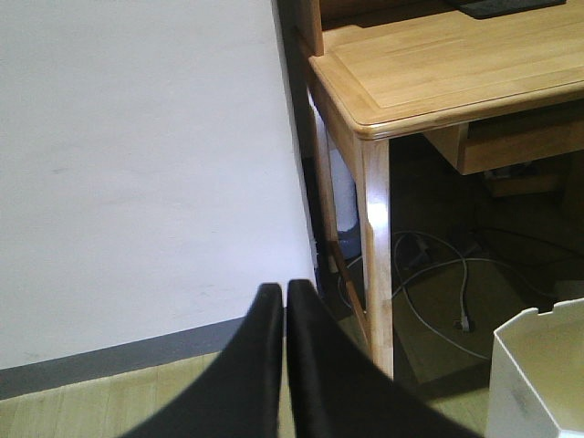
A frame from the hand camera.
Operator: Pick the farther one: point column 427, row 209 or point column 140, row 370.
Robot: point column 427, row 209
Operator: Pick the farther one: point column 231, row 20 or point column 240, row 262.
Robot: point column 240, row 262
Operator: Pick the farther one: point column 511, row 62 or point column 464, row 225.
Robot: point column 464, row 225
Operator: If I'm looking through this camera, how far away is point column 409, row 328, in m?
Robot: 1.218
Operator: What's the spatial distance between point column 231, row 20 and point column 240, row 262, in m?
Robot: 0.539
